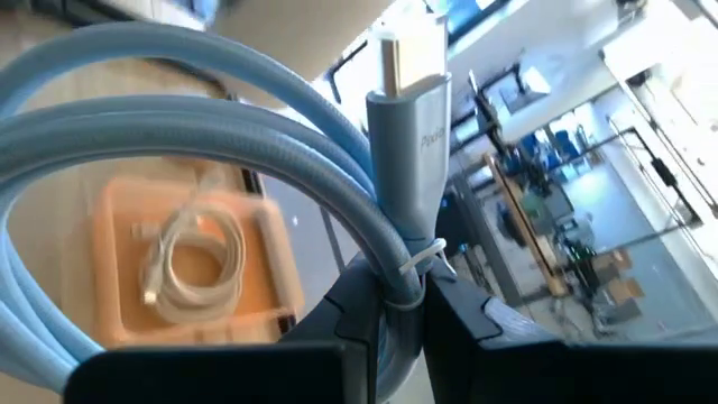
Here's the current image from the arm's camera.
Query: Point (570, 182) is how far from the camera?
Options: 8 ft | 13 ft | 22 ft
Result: 13 ft
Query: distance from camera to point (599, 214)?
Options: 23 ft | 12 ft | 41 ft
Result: 12 ft
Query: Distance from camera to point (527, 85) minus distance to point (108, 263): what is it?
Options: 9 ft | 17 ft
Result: 9 ft
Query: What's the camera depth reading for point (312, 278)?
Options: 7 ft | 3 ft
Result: 7 ft
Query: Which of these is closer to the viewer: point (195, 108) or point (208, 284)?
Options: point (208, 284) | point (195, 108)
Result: point (195, 108)
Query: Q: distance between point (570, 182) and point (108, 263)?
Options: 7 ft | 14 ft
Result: 14 ft
